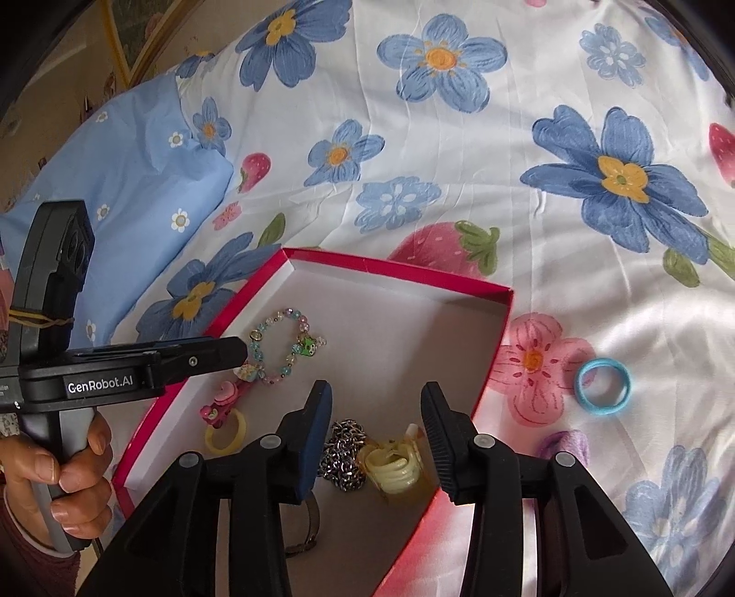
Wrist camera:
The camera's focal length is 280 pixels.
Of pixel (359, 227) and pixel (268, 396), nearest the camera position is pixel (268, 396).
The range from the camera to pixel (590, 308) is 156 millimeters.
Looking at pixel (316, 154) and pixel (509, 115), the one further back is pixel (316, 154).
Of pixel (420, 464) and pixel (285, 111), nearest the camera position is pixel (420, 464).
The distance from pixel (285, 111) to pixel (268, 396) is 482 millimeters.
